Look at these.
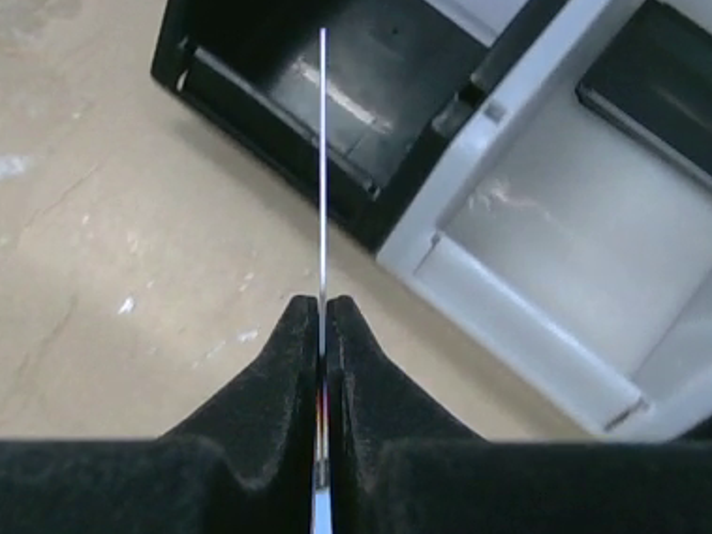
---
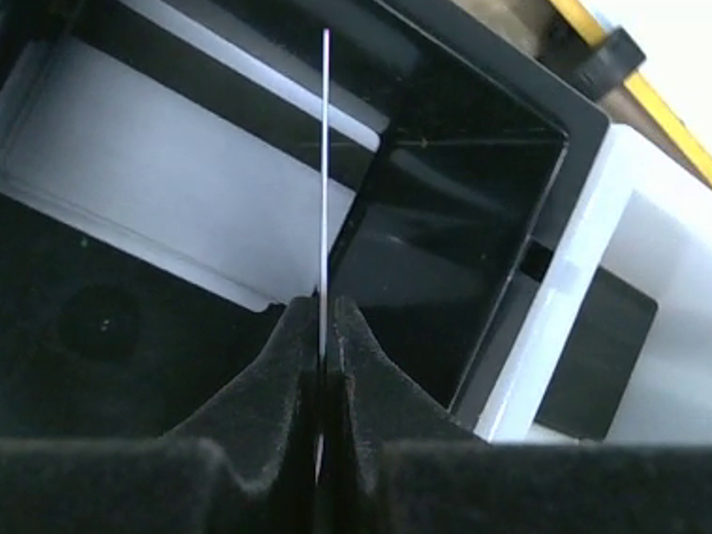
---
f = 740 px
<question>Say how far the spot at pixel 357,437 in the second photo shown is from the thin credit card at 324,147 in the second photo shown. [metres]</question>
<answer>0.131</answer>
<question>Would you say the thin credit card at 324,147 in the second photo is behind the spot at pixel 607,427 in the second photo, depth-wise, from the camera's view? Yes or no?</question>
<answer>no</answer>
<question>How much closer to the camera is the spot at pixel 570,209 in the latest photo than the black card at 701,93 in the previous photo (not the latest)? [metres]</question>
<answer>0.162</answer>
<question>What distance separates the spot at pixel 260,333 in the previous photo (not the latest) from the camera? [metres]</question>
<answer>0.313</answer>
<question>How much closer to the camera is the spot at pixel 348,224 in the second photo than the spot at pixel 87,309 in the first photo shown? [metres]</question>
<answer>0.110</answer>
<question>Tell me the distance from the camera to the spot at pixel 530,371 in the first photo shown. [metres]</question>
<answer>0.276</answer>
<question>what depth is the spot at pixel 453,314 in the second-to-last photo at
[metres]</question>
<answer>0.281</answer>
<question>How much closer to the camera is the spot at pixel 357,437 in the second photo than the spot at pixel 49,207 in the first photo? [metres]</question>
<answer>0.243</answer>
